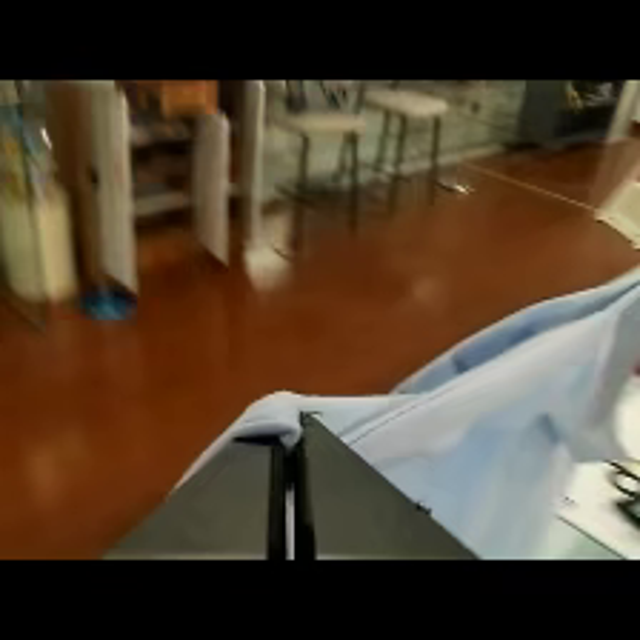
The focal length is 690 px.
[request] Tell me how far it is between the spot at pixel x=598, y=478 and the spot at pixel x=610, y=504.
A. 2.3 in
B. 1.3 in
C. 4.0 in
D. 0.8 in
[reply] A. 2.3 in
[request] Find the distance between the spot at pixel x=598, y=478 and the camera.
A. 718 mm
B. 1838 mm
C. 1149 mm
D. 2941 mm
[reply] C. 1149 mm
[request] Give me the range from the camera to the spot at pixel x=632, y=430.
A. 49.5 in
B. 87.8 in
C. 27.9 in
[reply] A. 49.5 in
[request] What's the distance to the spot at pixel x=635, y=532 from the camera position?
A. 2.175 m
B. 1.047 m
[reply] B. 1.047 m
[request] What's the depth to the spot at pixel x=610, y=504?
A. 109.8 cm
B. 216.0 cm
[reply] A. 109.8 cm
